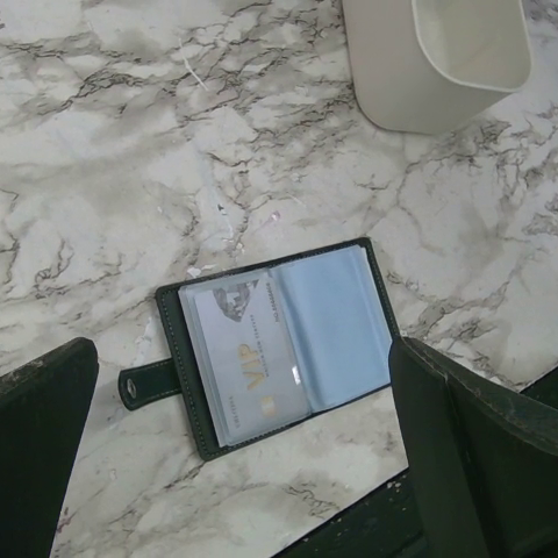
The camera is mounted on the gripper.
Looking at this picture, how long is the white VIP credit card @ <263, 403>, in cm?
Estimated 9.5 cm.
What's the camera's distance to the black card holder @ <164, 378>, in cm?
It's about 28.9 cm away.
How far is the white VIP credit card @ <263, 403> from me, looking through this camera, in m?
0.300 m from the camera.
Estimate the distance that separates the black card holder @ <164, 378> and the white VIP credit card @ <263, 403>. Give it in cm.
About 6.0 cm.
